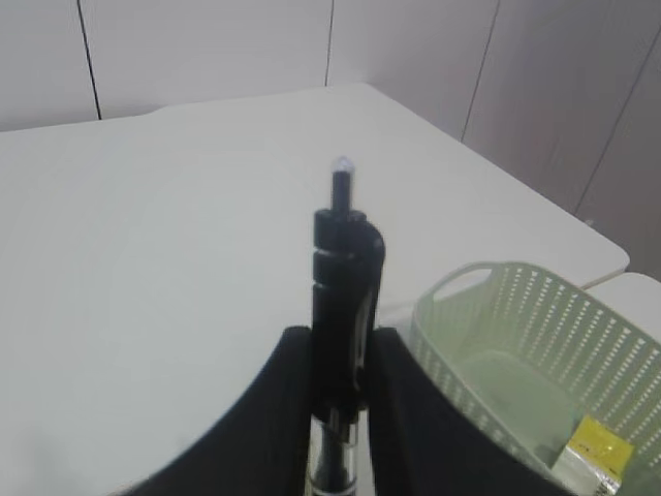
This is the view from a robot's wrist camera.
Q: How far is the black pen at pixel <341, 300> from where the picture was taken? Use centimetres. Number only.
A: 10.8
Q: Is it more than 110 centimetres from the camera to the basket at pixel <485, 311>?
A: no
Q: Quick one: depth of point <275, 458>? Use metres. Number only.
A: 0.070
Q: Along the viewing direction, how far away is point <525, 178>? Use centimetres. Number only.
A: 146.6
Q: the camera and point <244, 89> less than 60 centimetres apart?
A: no
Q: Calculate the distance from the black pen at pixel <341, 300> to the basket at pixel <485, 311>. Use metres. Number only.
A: 0.373
